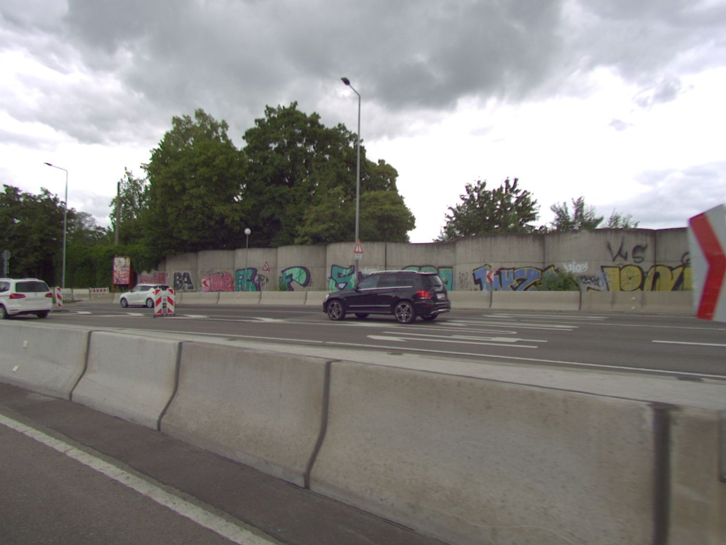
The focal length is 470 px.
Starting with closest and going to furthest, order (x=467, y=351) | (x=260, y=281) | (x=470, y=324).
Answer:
(x=467, y=351)
(x=470, y=324)
(x=260, y=281)

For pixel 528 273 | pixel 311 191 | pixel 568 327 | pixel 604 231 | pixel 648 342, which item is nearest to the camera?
pixel 648 342

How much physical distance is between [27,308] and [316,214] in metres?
20.2

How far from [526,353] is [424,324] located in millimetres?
6075

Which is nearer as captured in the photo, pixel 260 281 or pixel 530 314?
pixel 530 314

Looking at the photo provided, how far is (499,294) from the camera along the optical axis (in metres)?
20.9

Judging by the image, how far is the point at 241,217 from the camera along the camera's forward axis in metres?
38.3

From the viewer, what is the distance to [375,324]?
1507 centimetres

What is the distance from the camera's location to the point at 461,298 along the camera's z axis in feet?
45.9

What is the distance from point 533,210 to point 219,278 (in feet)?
80.4

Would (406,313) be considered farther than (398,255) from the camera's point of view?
No

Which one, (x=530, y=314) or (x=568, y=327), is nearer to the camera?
(x=568, y=327)

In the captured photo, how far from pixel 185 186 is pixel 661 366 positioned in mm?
35196

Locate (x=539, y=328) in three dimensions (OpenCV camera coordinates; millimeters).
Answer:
(4757, 1479, 13279)

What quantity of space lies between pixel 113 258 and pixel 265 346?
1604 inches

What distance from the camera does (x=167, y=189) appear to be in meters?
37.2

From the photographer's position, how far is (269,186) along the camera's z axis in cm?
4369

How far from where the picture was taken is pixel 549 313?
59.5 ft

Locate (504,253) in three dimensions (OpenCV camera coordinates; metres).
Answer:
(7.38, -0.98, 25.63)

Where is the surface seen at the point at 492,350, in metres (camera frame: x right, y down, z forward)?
(2.51, 1.50, 9.52)

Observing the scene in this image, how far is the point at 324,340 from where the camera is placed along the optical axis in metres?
11.4

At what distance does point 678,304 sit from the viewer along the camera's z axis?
17145mm

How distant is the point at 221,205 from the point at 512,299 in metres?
25.9
